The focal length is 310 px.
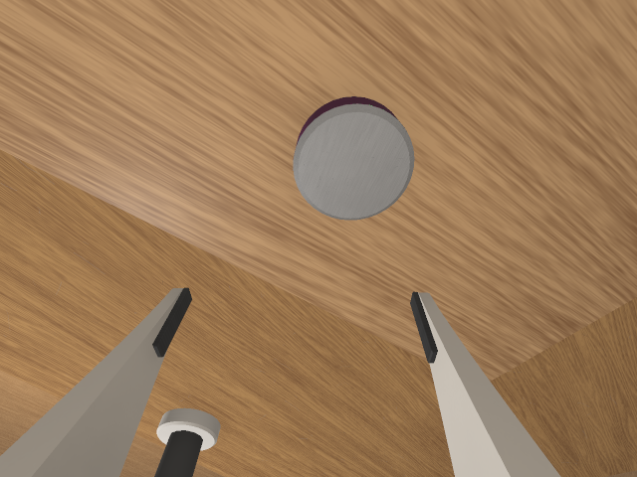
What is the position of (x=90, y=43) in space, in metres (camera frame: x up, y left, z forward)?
(0.130, 0.152, 0.209)

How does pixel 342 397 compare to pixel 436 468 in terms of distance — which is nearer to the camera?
pixel 342 397

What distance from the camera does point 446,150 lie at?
245 mm

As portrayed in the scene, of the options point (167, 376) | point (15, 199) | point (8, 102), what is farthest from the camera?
point (167, 376)

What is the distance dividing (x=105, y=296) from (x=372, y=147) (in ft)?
1.062

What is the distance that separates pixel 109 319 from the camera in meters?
0.362

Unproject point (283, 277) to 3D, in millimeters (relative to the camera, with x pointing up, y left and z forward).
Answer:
(-40, 36, 320)

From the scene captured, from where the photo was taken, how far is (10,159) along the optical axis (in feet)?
0.844

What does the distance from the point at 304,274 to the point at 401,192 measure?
13.6 centimetres

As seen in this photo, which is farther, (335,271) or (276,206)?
(335,271)

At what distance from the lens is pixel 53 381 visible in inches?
17.07

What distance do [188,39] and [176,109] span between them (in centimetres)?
4.8

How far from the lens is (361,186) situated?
0.738 ft

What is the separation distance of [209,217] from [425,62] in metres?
0.209

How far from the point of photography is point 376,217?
279 millimetres

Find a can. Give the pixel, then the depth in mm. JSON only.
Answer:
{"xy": [352, 159], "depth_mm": 214}

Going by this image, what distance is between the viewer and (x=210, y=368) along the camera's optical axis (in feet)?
1.348

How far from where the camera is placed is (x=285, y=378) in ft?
1.379
